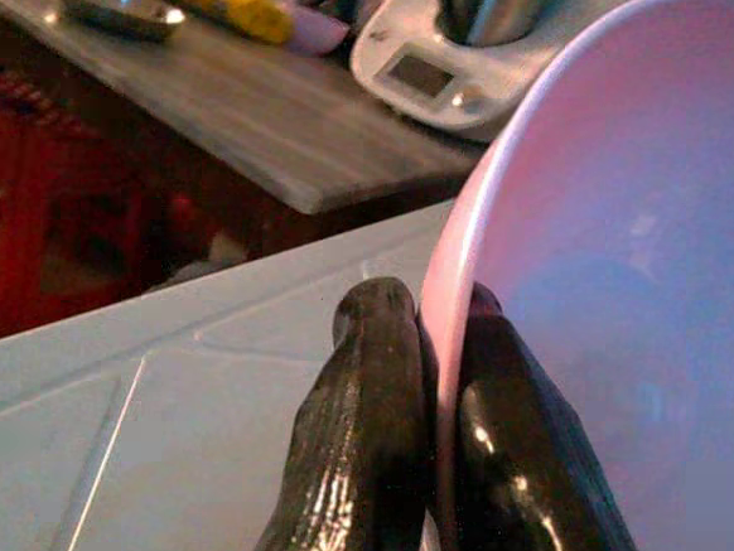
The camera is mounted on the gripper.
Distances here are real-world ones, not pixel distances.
d(the point at 381,257, the point at 323,242) = 0.04 meters.
the point at 487,344 depth value = 0.07 meters.
distance camera to the point at 30,104 = 0.88 meters.
distance camera to the point at 303,315 = 0.25 meters.
true distance the point at 30,104 to the point at 303,315 = 0.91 meters.
